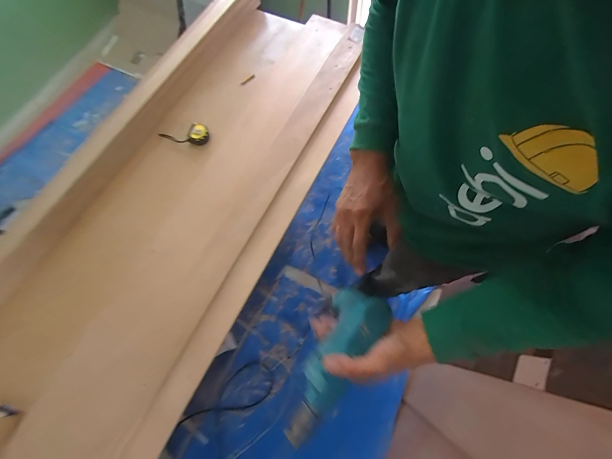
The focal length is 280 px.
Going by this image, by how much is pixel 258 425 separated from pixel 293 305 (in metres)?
0.529

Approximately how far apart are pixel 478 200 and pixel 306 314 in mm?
1153

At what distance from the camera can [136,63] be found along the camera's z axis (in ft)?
6.955

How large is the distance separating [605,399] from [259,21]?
1.566 meters

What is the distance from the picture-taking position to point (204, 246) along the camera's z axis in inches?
30.45

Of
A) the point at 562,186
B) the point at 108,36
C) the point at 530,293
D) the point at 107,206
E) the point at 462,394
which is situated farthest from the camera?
the point at 108,36

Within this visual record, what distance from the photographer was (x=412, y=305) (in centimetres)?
133.6

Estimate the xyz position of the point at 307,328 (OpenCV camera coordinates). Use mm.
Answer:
(8, 477, 1332)

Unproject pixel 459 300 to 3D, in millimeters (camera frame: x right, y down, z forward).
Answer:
(213, 98, 384)

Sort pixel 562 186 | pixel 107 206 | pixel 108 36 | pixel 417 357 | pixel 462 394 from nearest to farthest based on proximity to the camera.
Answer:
pixel 562 186
pixel 417 357
pixel 462 394
pixel 107 206
pixel 108 36

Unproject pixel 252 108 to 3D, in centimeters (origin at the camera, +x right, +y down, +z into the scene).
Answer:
(-20.0, -44.8, 102.6)

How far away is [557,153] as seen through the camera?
0.607 ft

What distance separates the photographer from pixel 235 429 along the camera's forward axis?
1216 millimetres

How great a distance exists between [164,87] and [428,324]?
111.1 centimetres

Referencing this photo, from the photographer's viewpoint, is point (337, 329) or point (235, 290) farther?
point (235, 290)

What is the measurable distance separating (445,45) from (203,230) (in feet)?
2.391

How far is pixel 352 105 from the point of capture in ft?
3.173

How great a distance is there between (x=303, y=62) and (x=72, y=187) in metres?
0.895

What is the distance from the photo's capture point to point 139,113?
93.8 centimetres

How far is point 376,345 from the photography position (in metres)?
0.374

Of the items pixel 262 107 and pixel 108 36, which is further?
pixel 108 36

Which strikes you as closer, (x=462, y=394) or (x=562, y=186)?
(x=562, y=186)

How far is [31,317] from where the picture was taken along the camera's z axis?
0.804 meters
